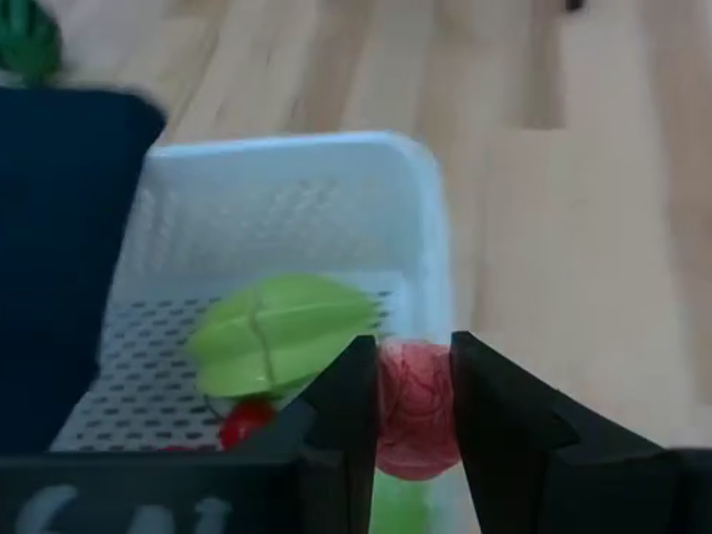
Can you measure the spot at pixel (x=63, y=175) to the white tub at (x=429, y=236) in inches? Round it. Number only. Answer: 5
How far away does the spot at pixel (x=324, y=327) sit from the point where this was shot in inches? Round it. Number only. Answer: 8
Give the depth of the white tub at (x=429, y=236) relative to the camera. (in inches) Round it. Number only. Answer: 6
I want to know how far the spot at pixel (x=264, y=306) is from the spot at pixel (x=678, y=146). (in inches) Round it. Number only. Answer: 9
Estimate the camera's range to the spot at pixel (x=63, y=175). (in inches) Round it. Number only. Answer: 7
